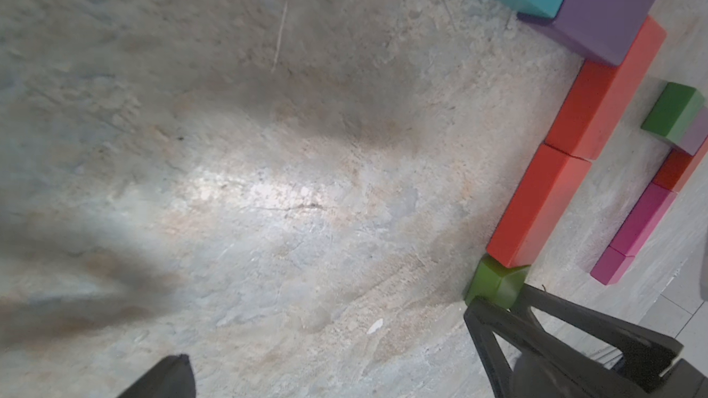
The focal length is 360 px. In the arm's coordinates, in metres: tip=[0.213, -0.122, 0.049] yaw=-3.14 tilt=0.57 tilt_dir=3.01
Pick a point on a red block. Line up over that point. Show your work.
Red block: pixel (555, 173)
Where the gripper would land: (296, 271)
Gap right in the picture ≈ 0.124 m
Gap up in the picture ≈ 0.003 m
Picture right, in the arm's axes = (cos(yaw), sin(yaw)) = (cos(-3.14), sin(-3.14)) = (-1.000, -0.002)
Picture up, in the arm's axes = (-sin(yaw), cos(yaw)) = (0.002, -1.000)
Move = gap right × picture right + gap up × picture up = 0.124 × (-1.000, -0.002) + 0.003 × (0.002, -1.000) = (-0.124, -0.003) m
New position = tip + move = (0.213, -0.122) + (-0.124, -0.003) = (0.089, -0.125) m
Distance to move = √((-0.124)² + (-0.003)²) = 0.124 m
Lined up before the move (within 0.02 m)? 0.124 ≥ 0.02, so no
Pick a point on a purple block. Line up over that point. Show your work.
Purple block: pixel (608, 0)
Where the gripper would land: (296, 271)
Gap right in the picture ≈ 0.116 m
Gap up in the picture ≈ 0.074 m
Picture right, in the arm's axes = (cos(yaw), sin(yaw)) = (cos(-3.14), sin(-3.14)) = (-1.000, -0.002)
Picture up, in the arm's axes = (-sin(yaw), cos(yaw)) = (0.002, -1.000)
Move = gap right × picture right + gap up × picture up = 0.116 × (-1.000, -0.002) + 0.074 × (0.002, -1.000) = (-0.116, -0.074) m
New position = tip + move = (0.213, -0.122) + (-0.116, -0.074) = (0.097, -0.196) m
Distance to move = √((-0.116)² + (-0.074)²) = 0.138 m
Lined up before the move (within 0.02 m)? 0.138 ≥ 0.02, so no
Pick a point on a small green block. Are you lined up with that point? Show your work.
Small green block: pixel (679, 103)
Where the gripper would land: (296, 271)
Gap right in the picture ≈ 0.244 m
Gap up in the picture ≈ 0.011 m
Picture right, in the arm's axes = (cos(yaw), sin(yaw)) = (cos(-3.14), sin(-3.14)) = (-1.000, -0.002)
Picture up, in the arm's axes = (-sin(yaw), cos(yaw)) = (0.002, -1.000)
Move = gap right × picture right + gap up × picture up = 0.244 × (-1.000, -0.002) + 0.011 × (0.002, -1.000) = (-0.244, -0.011) m
New position = tip + move = (0.213, -0.122) + (-0.244, -0.011) = (-0.031, -0.133) m
Distance to move = √((-0.244)² + (-0.011)²) = 0.244 m
Lined up (within 0.02 m)? 0.244 ≥ 0.02, so no
